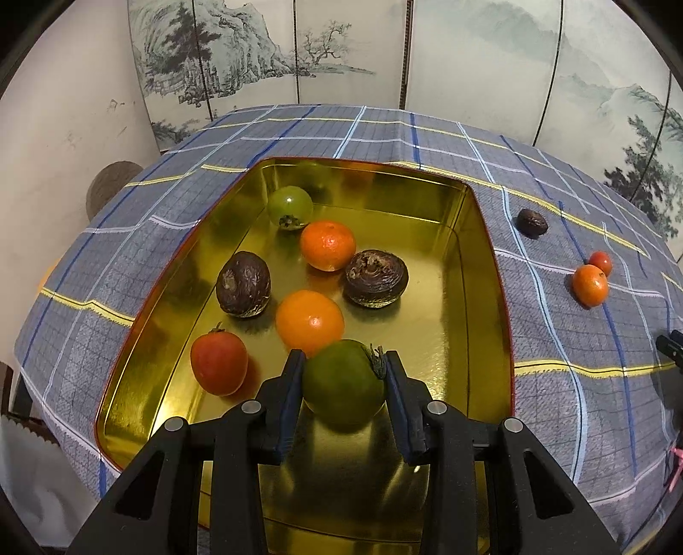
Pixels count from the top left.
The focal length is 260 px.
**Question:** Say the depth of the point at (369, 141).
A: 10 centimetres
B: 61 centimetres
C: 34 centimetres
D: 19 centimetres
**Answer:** C

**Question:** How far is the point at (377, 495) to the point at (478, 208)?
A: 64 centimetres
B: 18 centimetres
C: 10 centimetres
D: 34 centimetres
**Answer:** B

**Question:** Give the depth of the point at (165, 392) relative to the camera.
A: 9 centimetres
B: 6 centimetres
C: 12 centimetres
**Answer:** C

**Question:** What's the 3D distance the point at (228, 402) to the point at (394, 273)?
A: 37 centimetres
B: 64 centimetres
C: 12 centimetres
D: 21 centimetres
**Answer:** C

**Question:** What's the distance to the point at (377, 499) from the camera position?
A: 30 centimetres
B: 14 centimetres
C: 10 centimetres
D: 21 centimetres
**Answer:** C

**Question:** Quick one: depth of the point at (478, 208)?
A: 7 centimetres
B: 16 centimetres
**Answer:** B

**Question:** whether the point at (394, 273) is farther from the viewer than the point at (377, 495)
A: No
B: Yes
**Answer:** B

